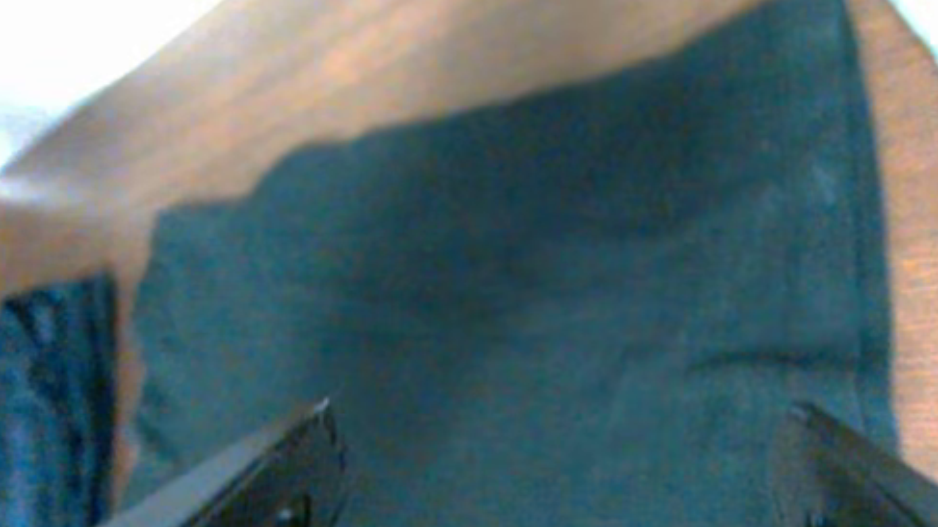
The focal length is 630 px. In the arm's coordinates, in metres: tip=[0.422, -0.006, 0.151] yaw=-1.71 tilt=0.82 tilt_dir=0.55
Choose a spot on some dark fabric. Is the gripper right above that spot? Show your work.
Dark fabric: pixel (563, 274)
Where the gripper would land: (806, 366)
Offset right in the picture ~ -0.105 m
Offset up in the picture ~ 0.036 m
Picture right, in the arm's axes = (cos(yaw), sin(yaw)) = (cos(-1.71), sin(-1.71)) = (-0.139, -0.990)
Picture up, in the arm's axes = (-sin(yaw), cos(yaw)) = (0.990, -0.139)
Move = offset right * picture right + offset up * picture up = -0.105 * (-0.139, -0.990) + 0.036 * (0.990, -0.139) = (0.050, 0.099) m
Target = tip + move = (0.422, -0.006) + (0.050, 0.099) = (0.472, 0.093) m
Distance to move = sqrt(0.050**2 + 0.099**2) = 0.111 m
Lined up (within 0.02 m)? 0.111 >= 0.02, so no
